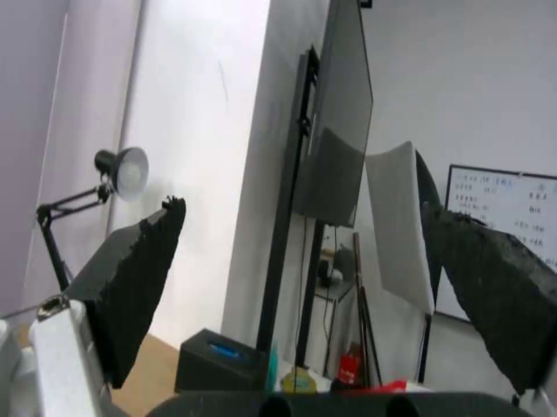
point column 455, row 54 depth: 250.9 cm
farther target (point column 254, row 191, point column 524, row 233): point column 524, row 233
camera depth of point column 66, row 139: 111.6 cm
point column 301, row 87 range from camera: 86.4 cm
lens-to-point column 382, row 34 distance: 279.2 cm
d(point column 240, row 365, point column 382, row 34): 285.9 cm
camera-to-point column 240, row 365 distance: 69.1 cm
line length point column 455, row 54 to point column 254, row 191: 250.3 cm
